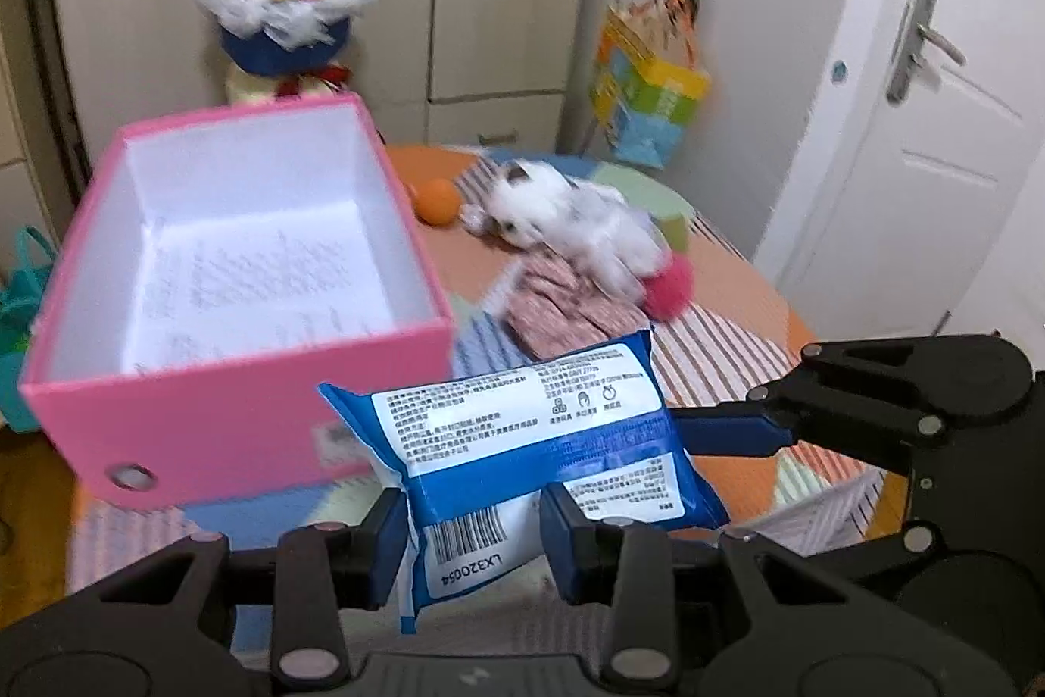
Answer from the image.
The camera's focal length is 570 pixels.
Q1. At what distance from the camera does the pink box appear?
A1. 41.8 centimetres

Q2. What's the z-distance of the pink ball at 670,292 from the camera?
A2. 40.8 centimetres

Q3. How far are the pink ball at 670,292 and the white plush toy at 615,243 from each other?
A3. 6.3 centimetres

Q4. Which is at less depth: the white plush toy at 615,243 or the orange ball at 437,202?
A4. the white plush toy

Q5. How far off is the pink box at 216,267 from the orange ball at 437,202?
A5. 19.4 centimetres

